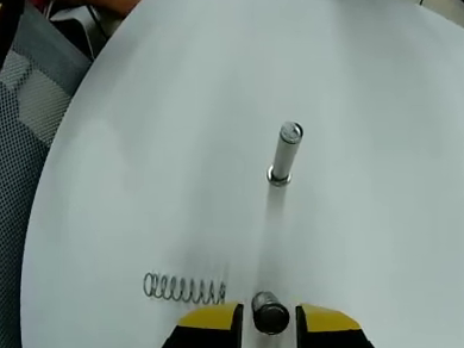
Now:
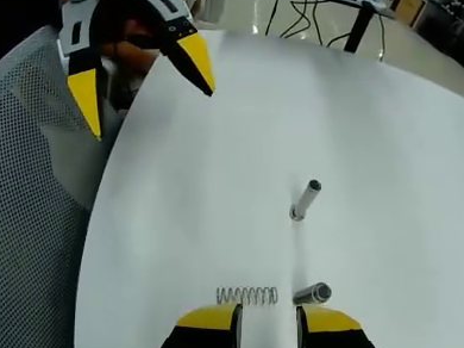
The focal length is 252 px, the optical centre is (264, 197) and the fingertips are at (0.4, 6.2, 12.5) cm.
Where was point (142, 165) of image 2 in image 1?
[103, 120]
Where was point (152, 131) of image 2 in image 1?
[120, 79]
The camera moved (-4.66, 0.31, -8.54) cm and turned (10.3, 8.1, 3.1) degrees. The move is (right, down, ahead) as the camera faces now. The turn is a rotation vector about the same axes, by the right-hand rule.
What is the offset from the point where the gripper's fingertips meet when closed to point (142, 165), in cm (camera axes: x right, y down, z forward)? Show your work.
Match in image 1: (103, 120)
Lens distortion: too large to triangulate
Depth by eye ≈ 25.8 cm
Right of the camera ≈ -13.7 cm
Down from the camera ≈ -3.6 cm
Offset = (right, down, depth) - fingertips = (-13.7, -3.6, 25.8) - (0.4, 6.2, 12.5) = (-14.1, -9.8, 13.3) cm
Would closing now pinch that exact spot? no
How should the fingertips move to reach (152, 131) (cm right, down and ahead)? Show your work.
Match in image 1: (120, 79)
Lens distortion: too large to triangulate
Depth by eye ≈ 28.3 cm
Right of the camera ≈ -13.8 cm
Down from the camera ≈ -8.1 cm
Offset = (right, down, depth) - fingertips = (-13.8, -8.1, 28.3) - (0.4, 6.2, 12.5) = (-14.2, -14.3, 15.8) cm
Would closing now pinch that exact spot? no
